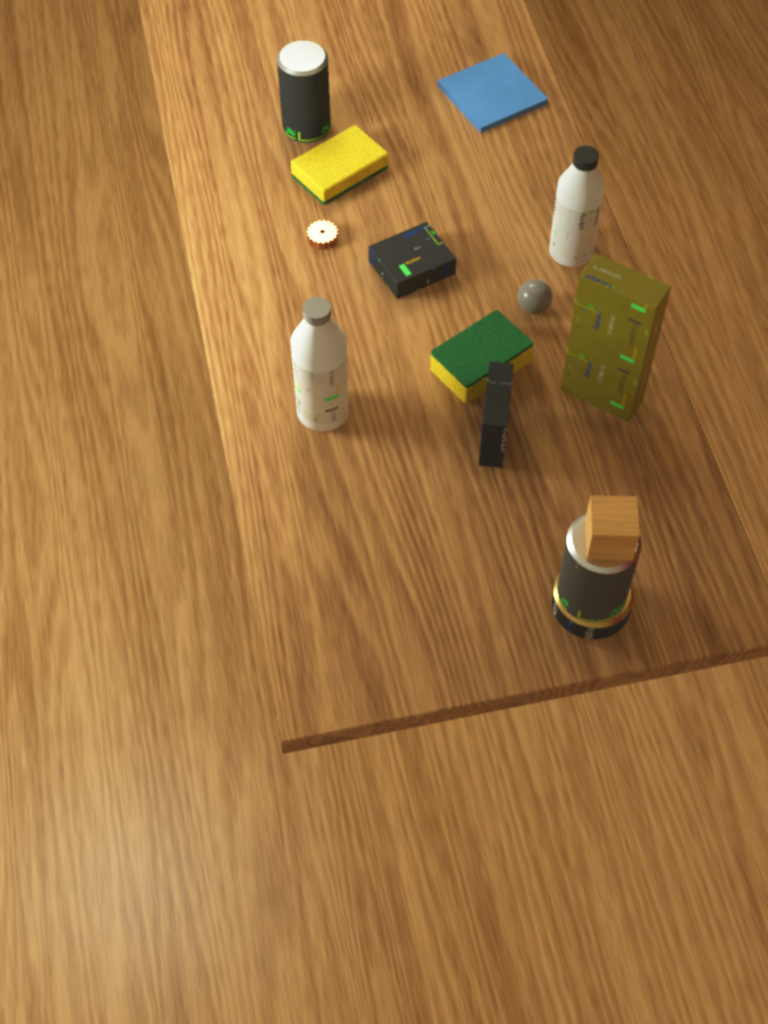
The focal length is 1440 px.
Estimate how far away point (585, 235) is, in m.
1.769
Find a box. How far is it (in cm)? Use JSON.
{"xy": [412, 260], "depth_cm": 178.1}
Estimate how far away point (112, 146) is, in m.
3.177
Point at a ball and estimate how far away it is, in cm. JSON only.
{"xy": [535, 296], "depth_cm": 173.8}
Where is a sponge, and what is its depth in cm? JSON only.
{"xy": [339, 165], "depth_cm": 187.3}
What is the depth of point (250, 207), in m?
1.871
